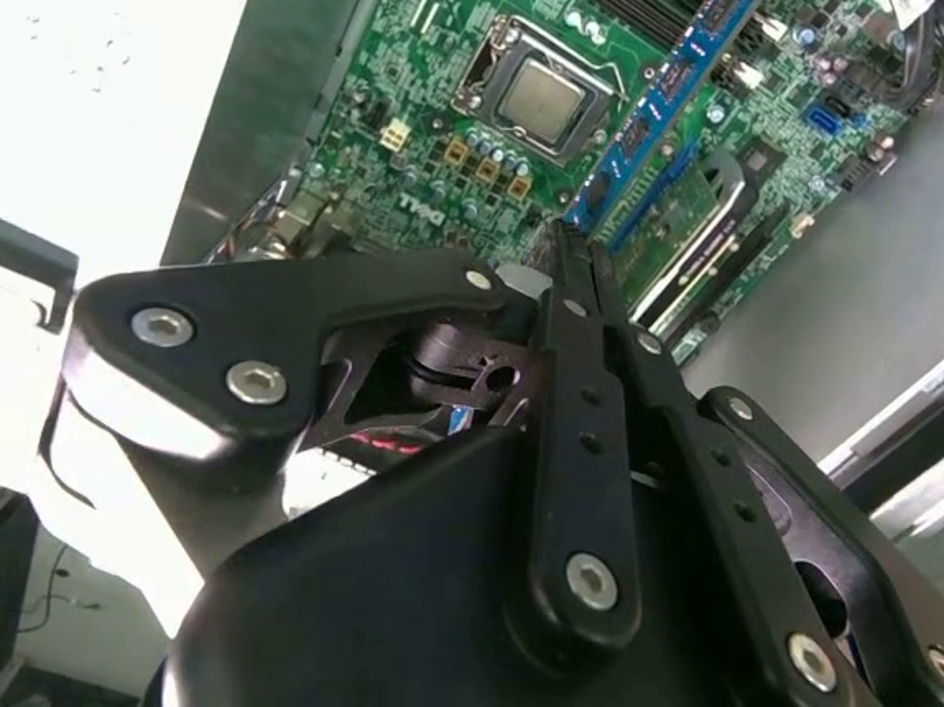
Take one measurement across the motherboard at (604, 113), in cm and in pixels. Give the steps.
Physical size: about 25.7 cm
Endpoints: (358, 45), (862, 184)
Apparent size = sqrt((862 - 358)^2 + (184 - 45)^2) = 523 px
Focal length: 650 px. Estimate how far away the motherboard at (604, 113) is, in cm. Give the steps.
Depth = focal length * physical size / apparent size = 650 * 25.7 / 523 = 31.9 cm
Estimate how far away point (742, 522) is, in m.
0.084
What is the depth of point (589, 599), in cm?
6.4
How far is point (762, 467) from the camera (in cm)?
11.3
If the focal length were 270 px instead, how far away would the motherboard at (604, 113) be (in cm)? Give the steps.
Depth = focal length * physical size / apparent size = 270 * 25.7 / 523 = 13.3 cm
